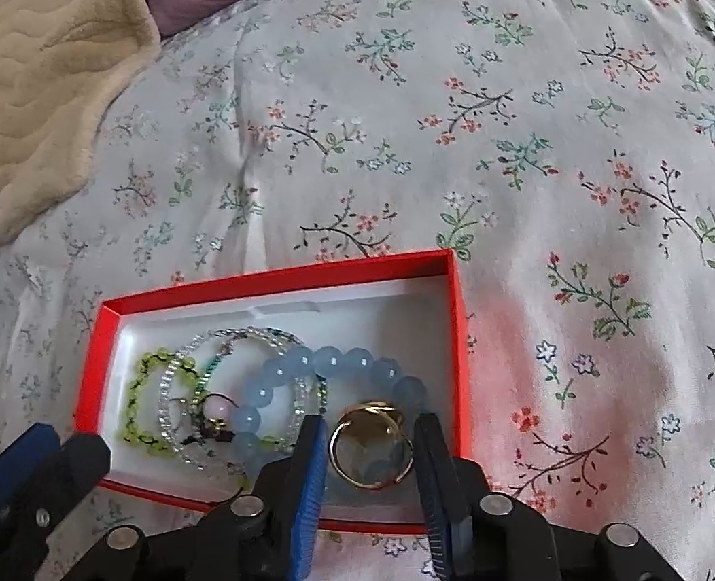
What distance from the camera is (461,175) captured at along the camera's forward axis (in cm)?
21.1

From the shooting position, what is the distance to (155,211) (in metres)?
0.308

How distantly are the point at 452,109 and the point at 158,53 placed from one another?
42.4 cm

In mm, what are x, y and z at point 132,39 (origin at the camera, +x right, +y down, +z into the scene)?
(-290, -329, 413)

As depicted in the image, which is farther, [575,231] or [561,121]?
[561,121]

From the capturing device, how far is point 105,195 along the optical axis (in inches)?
12.78

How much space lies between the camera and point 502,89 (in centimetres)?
22.4

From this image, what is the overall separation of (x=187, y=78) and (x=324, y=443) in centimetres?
34.5

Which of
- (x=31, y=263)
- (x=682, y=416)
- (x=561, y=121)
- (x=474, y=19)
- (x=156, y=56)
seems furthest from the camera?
(x=156, y=56)

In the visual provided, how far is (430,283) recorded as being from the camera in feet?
0.491

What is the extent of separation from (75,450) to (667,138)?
0.304 m

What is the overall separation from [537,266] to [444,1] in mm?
211

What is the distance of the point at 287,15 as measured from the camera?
300 millimetres

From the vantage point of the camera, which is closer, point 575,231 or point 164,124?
point 575,231

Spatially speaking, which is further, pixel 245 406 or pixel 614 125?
pixel 614 125

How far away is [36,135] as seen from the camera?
1.393 feet

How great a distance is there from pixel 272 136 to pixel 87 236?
8.80 inches

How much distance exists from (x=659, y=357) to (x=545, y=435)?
5.9 centimetres

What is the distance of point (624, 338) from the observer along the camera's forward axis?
5.86 inches

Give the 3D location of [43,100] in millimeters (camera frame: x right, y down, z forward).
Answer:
(-423, -265, 406)

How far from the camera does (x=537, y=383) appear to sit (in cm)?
15.9

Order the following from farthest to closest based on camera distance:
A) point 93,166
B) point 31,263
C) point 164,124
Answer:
point 31,263
point 93,166
point 164,124

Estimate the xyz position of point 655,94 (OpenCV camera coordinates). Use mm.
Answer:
(177, -123, 186)
